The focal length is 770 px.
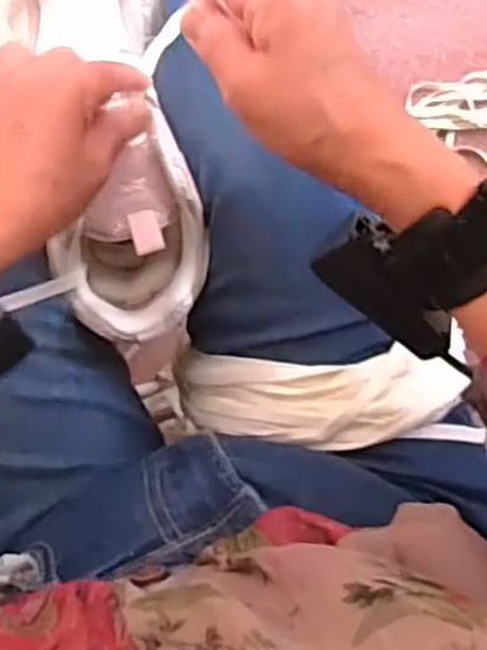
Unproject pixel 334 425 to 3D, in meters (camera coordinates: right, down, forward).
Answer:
(0.050, 0.054, 0.434)

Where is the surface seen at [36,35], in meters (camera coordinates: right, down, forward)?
(-0.124, -0.174, 0.446)

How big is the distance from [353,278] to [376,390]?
0.10 metres

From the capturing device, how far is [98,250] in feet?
1.64

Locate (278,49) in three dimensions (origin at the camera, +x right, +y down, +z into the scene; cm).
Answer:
(1.4, -10.8, 29.3)

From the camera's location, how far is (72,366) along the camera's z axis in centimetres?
45.4

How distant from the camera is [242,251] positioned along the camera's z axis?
0.45 metres

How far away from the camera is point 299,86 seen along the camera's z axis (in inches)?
11.48

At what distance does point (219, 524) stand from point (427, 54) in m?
0.68

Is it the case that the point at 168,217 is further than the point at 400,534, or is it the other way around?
the point at 168,217

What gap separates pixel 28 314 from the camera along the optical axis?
432mm

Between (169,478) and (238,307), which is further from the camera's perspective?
(238,307)

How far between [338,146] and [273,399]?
0.19 m

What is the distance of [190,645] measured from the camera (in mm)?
253

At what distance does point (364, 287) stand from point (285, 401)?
122mm

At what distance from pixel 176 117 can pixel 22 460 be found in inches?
8.44

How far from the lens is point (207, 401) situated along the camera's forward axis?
0.48 m

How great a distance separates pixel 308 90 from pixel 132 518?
0.21 metres

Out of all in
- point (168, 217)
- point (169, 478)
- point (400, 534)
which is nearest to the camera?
point (400, 534)

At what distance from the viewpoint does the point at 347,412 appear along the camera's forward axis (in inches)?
16.98

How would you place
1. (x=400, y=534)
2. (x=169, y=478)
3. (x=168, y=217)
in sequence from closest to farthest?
(x=400, y=534)
(x=169, y=478)
(x=168, y=217)

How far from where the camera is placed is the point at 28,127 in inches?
12.71
